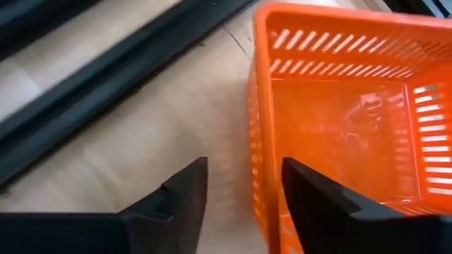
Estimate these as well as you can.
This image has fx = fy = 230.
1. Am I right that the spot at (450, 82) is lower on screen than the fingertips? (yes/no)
No.
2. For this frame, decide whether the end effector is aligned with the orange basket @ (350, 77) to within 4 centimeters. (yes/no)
No.
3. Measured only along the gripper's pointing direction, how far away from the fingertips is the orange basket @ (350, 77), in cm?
Approximately 5.9 centimeters.
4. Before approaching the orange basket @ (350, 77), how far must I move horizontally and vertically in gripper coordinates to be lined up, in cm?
Right: 7.2 centimeters, up: 3.6 centimeters.
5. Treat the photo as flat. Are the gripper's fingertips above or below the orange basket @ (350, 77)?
Below.
